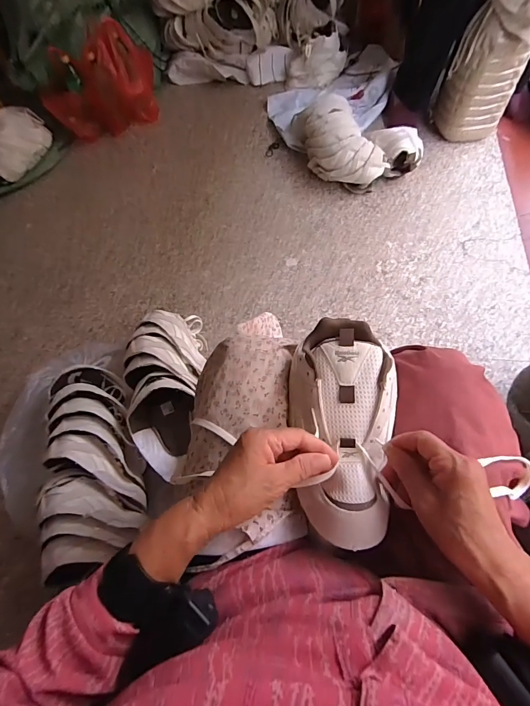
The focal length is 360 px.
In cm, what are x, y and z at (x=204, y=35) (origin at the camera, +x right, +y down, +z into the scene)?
(-24.5, -127.6, 144.2)

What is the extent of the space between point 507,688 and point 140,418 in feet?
2.27

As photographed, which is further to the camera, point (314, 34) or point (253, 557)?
point (314, 34)

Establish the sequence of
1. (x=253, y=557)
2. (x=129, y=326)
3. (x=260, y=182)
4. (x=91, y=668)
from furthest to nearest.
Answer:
1. (x=260, y=182)
2. (x=129, y=326)
3. (x=253, y=557)
4. (x=91, y=668)

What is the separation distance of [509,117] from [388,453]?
142.7 cm

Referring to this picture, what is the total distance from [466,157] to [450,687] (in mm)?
1373

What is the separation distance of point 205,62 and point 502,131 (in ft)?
3.74

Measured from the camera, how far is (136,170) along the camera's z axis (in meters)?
1.27

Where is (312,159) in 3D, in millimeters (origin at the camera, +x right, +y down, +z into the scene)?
(150, -615, 1138)

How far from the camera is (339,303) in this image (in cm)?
95.7

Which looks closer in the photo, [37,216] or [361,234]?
[361,234]

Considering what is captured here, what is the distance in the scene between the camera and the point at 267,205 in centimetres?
115.3

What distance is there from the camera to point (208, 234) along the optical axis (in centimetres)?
112.2

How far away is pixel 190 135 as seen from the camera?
137.3cm

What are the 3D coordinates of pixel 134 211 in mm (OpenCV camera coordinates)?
(-423, -461, 1167)

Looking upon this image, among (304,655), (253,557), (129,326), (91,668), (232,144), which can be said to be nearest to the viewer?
(304,655)

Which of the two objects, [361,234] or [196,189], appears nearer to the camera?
[361,234]

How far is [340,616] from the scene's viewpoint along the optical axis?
0.27 meters

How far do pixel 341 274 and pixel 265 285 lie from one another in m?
0.21

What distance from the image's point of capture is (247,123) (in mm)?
1368

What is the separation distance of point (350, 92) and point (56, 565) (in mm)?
1616

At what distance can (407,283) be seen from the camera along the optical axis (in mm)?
966

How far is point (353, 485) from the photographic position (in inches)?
13.53
